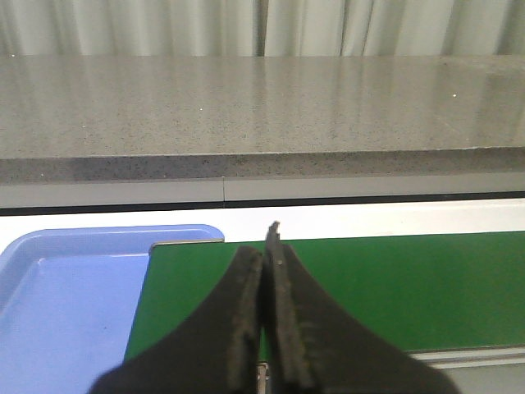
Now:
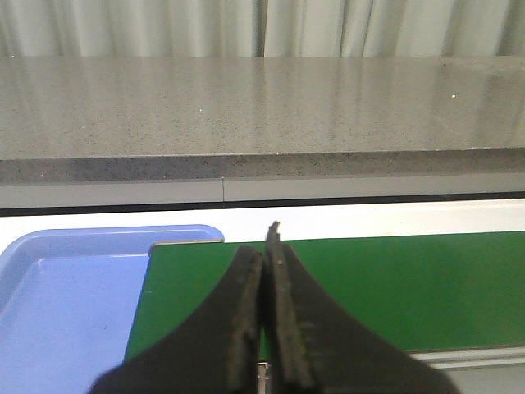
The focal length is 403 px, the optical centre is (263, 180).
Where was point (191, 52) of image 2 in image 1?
[191, 51]
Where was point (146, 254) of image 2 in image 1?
[146, 254]
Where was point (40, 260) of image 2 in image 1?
[40, 260]
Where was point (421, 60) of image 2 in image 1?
[421, 59]
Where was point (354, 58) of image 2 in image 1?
[355, 57]
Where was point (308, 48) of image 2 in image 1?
[309, 47]
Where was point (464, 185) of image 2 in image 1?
[465, 184]
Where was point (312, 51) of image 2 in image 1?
[313, 50]
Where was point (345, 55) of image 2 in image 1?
[346, 54]
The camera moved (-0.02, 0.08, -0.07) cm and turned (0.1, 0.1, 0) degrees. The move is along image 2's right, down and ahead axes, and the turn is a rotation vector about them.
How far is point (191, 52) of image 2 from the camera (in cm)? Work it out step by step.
In image 1: (191, 51)
Lens distortion: small
Without the rotation = (191, 51) rotated by (-0.1, -0.1, 0) degrees = (190, 52)
Shift in x = 190 − 191 = -1 px, too small to triangulate
Depth ≈ 109.5 cm
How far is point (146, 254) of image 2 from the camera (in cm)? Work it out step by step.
In image 1: (146, 254)
Lens distortion: small
Without the rotation = (146, 254) rotated by (-0.1, -0.1, 0) degrees = (145, 255)
Shift in x = 145 − 146 = -1 px, too small to triangulate
Depth ≈ 51.3 cm
